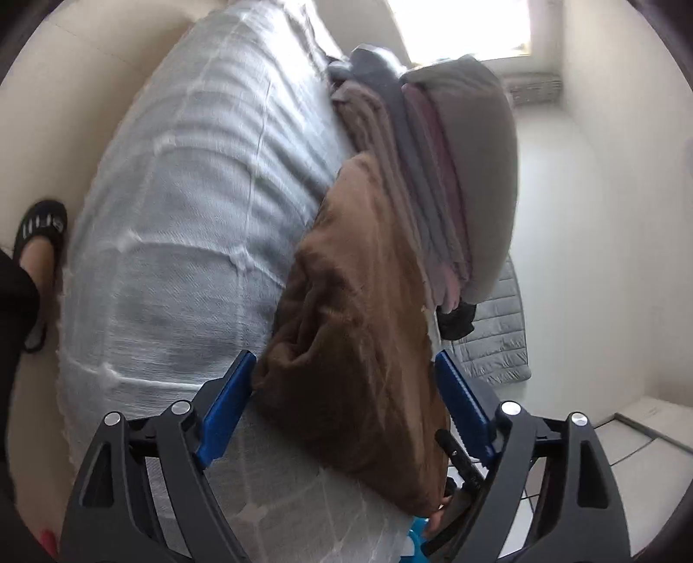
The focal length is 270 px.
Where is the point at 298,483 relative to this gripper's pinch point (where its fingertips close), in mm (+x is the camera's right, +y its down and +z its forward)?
(-32, 106, 17)

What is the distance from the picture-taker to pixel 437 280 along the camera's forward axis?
93.0 cm

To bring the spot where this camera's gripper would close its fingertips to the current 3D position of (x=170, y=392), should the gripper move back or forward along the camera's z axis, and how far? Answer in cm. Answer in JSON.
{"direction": "back", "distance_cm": 3.6}

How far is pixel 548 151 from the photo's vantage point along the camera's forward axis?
181.0cm

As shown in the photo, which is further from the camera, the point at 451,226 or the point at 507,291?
the point at 507,291

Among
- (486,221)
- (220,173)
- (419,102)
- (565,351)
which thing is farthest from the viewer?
(565,351)

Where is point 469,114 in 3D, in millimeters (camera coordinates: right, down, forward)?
(326, -438, 533)

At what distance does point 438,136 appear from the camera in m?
0.619

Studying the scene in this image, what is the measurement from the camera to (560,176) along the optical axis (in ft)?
5.698

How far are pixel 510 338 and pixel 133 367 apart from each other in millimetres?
2155

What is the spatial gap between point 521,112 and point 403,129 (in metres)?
2.641

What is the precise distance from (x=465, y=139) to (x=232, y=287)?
0.711 meters

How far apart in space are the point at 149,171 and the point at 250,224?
76 millimetres

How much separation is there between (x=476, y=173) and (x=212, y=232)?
0.740 metres

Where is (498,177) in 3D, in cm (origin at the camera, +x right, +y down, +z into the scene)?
(44.1, -30.1, 62.3)

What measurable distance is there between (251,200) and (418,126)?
0.620 meters

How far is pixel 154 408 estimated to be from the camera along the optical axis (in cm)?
8.5

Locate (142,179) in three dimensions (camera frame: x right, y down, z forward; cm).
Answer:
(-10.5, -5.4, 10.1)

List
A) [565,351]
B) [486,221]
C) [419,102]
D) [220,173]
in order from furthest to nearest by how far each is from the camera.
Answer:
1. [565,351]
2. [486,221]
3. [419,102]
4. [220,173]

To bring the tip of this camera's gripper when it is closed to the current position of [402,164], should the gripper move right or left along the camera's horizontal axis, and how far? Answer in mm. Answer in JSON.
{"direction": "right", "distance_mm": 165}

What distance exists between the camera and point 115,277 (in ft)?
0.277

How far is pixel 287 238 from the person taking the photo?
0.204 meters

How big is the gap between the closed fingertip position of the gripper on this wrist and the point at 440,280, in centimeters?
87.9

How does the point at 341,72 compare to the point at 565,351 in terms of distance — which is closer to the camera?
the point at 341,72

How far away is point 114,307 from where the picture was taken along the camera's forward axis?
82 millimetres

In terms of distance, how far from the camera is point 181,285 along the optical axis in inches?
4.50

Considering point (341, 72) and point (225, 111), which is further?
point (341, 72)
